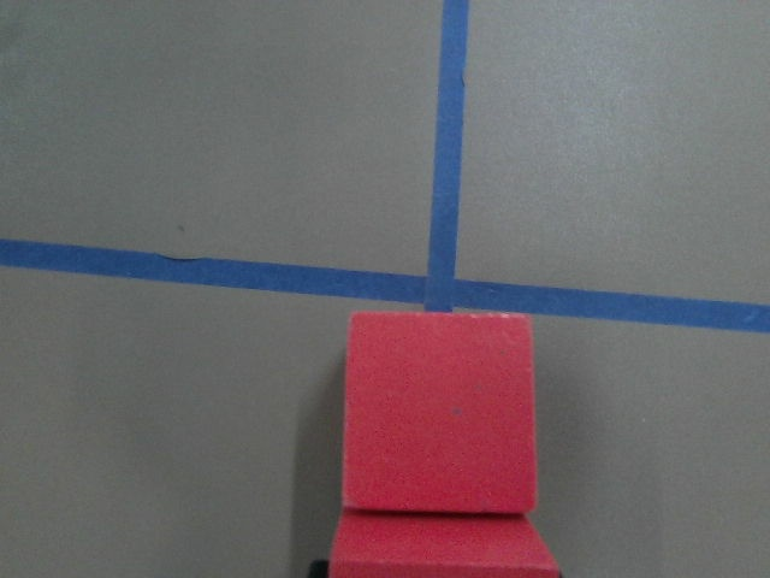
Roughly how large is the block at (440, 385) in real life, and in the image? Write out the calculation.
Physical span ≈ 5.2 cm
Edges: (439, 510), (442, 313)
Span in pixels = sqrt((442 - 439)^2 + (510 - 313)^2) = 197 px
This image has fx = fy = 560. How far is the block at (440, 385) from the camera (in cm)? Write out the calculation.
Depth = focal length * physical span / span in pixels = 560 * 5.2 / 197 = 14.8 cm
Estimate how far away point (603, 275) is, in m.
0.200
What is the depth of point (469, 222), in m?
0.204
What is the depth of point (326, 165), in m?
0.208
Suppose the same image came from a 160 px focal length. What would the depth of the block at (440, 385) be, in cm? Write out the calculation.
Depth = focal length * physical span / span in pixels = 160 * 5.2 / 197 = 4.2 cm
